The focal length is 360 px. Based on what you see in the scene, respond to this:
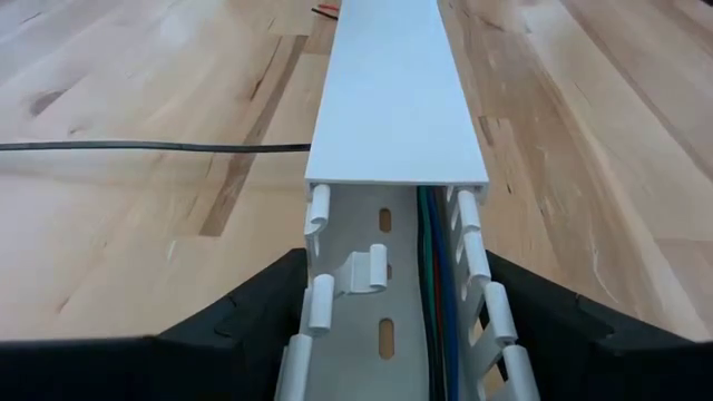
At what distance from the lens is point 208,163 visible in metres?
0.169

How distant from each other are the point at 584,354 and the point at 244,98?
0.641 feet

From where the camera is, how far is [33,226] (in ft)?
0.466

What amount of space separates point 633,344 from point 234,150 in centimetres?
16.2

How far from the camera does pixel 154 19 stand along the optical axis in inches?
10.42

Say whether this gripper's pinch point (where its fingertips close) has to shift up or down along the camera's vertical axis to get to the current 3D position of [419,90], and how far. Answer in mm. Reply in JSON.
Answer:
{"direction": "up", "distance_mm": 60}

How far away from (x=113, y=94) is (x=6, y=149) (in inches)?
2.23

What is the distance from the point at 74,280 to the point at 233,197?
0.063 m

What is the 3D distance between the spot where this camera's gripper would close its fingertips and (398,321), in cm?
1.8

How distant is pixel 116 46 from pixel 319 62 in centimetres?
13.7

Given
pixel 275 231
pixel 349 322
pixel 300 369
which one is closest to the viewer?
pixel 300 369

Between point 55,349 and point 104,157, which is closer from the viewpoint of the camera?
point 55,349

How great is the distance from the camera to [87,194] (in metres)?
0.154

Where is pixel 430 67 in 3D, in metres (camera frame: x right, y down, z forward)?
(0.028, -0.054, 0.143)

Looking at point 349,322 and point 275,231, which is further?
point 275,231

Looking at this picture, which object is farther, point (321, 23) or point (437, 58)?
point (321, 23)

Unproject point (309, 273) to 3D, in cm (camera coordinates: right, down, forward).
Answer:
(-1.4, 1.9, 10.0)

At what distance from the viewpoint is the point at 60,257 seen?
13.4cm

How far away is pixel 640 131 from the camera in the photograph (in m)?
0.198

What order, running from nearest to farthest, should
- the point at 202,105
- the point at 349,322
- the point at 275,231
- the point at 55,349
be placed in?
the point at 55,349 → the point at 349,322 → the point at 275,231 → the point at 202,105

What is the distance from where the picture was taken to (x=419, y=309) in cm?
11.5

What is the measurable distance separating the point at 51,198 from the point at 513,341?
18.3cm

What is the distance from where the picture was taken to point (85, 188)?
15.6 cm

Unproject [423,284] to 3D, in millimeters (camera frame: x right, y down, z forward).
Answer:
(21, 26, 117)

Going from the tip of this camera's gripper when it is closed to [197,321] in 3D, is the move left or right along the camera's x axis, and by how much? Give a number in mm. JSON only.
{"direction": "left", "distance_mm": 38}

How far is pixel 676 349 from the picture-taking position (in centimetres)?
4.6

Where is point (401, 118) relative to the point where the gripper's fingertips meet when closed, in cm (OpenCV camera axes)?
(0.4, -4.8, 1.1)
